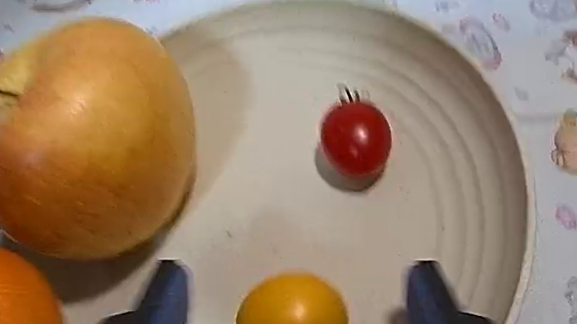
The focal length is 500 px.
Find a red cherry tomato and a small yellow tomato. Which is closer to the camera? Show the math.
Red cherry tomato: at (356, 139), depth: about 16.0 cm
Small yellow tomato: at (292, 322), depth: about 11.9 cm
Depths: 11.9 < 16.0
Closer to the camera: small yellow tomato
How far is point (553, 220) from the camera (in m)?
0.150
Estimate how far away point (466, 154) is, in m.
0.156
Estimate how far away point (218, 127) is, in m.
0.203
